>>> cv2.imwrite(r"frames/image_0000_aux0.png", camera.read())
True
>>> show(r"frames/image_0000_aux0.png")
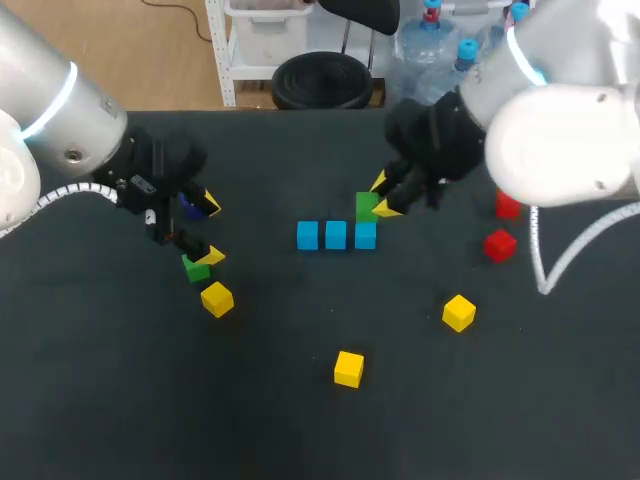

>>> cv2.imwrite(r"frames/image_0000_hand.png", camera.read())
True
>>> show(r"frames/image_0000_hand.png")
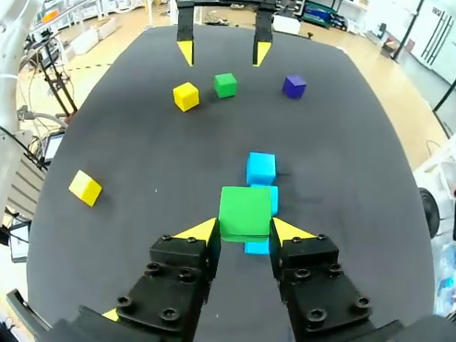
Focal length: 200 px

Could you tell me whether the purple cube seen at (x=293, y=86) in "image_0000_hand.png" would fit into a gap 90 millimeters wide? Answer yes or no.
Yes
